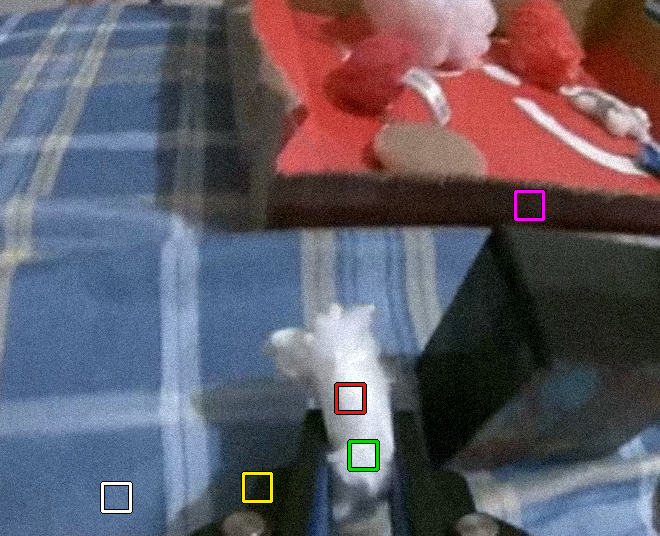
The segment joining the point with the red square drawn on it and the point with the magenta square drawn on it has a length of 5.1 in.
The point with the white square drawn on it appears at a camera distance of 4.8 in.
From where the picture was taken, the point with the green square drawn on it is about 3.9 in away.
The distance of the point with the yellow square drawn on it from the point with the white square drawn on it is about 2.2 in.
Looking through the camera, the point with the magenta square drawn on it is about 7.9 in away.
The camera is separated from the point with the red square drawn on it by 4.3 in.
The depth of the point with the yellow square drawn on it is 3.6 in.
